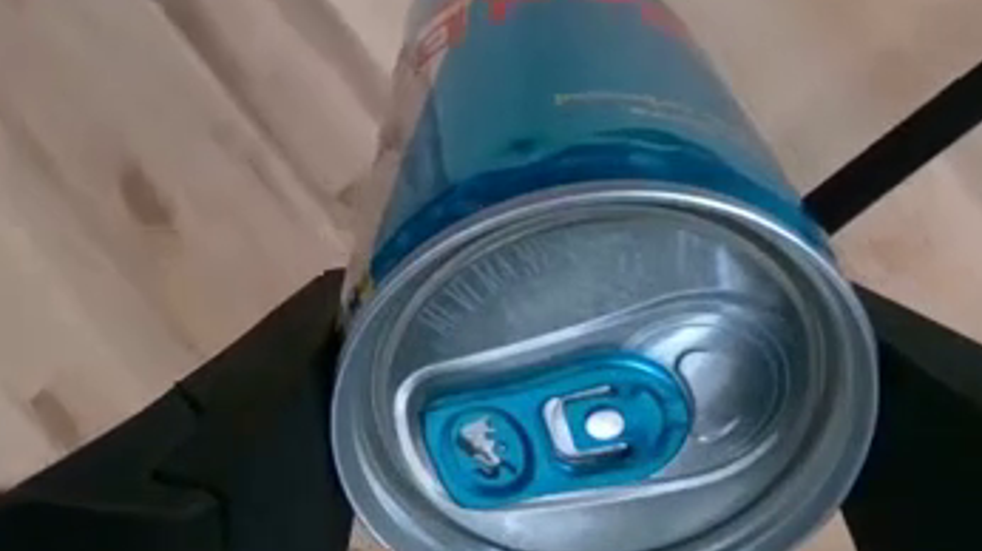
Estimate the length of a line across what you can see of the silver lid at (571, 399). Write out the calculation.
True size: about 4.9 cm
Edges: (336, 399), (875, 399)
Size in the image = 875 - 336 = 539 px
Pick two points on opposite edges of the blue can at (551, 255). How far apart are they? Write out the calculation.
True size: about 4.5 cm
Edges: (371, 214), (866, 327)
Size in the image = sqrt((866 - 371)^2 + (327 - 214)^2) = 508 px
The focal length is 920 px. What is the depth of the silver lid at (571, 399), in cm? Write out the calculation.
Distance from the camera = focal length * true size / size in the image = 920 * 4.9 / 539 = 8.4 cm
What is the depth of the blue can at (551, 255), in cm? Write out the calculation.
Distance from the camera = focal length * true size / size in the image = 920 * 4.5 / 508 = 8.1 cm
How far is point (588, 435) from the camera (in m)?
0.081
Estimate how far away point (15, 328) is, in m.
0.445
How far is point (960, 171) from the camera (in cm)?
37.9
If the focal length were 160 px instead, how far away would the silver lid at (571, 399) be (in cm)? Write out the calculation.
Distance from the camera = focal length * true size / size in the image = 160 * 4.9 / 539 = 1.5 cm
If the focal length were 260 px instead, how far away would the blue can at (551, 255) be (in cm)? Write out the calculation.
Distance from the camera = focal length * true size / size in the image = 260 * 4.5 / 508 = 2.3 cm
